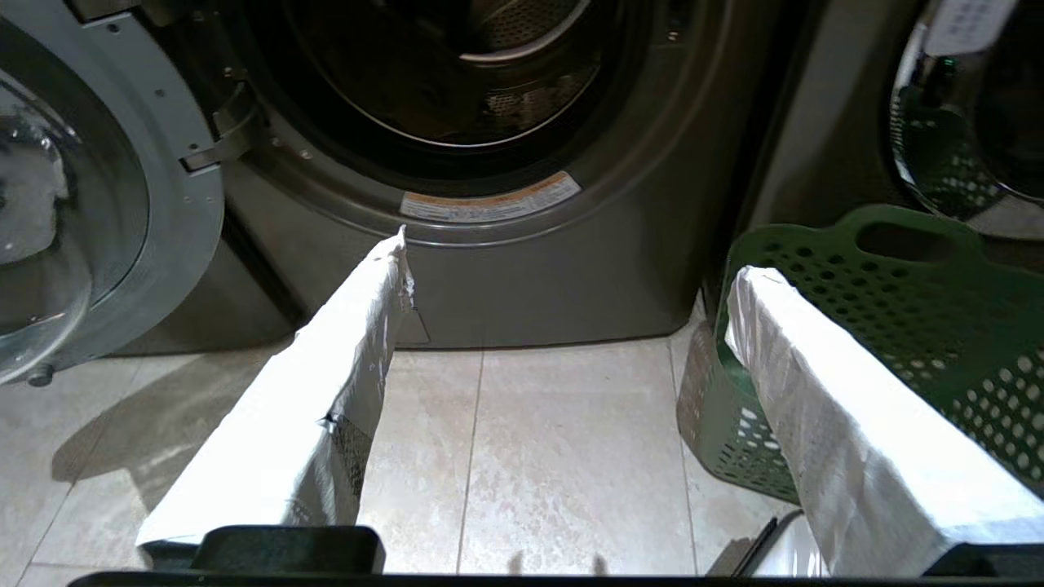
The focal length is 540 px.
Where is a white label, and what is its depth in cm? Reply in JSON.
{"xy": [527, 200], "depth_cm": 72.1}
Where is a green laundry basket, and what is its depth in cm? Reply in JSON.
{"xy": [944, 315], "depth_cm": 69.0}
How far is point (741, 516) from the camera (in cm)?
77.5
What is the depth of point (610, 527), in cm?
78.5
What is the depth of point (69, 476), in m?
0.921
